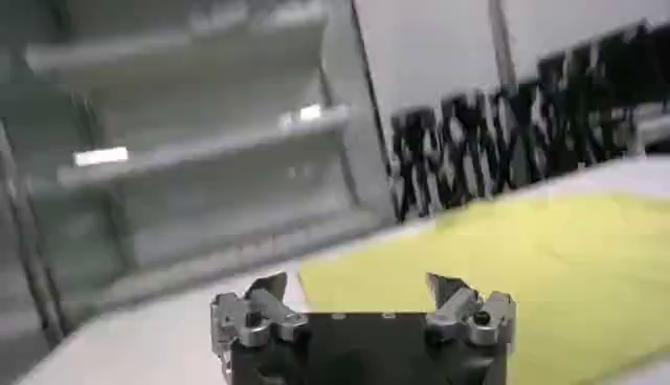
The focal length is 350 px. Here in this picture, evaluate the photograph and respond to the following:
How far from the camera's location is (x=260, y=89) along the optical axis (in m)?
1.406

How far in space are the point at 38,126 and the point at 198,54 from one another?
587mm

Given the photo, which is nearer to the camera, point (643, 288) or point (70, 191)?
point (643, 288)

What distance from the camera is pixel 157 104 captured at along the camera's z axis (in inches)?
52.04

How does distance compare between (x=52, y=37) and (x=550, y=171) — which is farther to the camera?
(x=550, y=171)

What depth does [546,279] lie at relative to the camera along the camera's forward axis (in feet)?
1.108

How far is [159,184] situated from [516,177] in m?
1.501

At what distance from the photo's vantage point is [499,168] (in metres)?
1.562

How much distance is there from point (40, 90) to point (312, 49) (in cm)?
91.2

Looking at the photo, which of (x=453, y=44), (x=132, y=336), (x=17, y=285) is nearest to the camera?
(x=132, y=336)

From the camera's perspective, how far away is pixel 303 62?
1.426 meters

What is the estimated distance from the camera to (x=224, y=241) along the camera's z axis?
1.061 meters

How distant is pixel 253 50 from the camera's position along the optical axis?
1380mm

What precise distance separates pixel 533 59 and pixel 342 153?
1334 millimetres

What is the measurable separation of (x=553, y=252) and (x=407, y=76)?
1.517 meters

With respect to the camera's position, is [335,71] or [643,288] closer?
[643,288]

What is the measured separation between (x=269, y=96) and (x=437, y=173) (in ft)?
2.407

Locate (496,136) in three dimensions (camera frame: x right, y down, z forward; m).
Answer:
(0.724, -0.272, 1.550)

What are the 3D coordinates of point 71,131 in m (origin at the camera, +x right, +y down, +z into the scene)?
(-0.874, -0.217, 1.132)

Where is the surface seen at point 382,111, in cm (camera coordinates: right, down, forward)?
(23.2, -42.6, 172.2)

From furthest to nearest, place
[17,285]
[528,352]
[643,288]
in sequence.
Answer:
1. [17,285]
2. [643,288]
3. [528,352]

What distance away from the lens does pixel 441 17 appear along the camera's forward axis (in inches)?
69.17

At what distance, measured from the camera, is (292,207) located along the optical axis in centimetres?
126.5
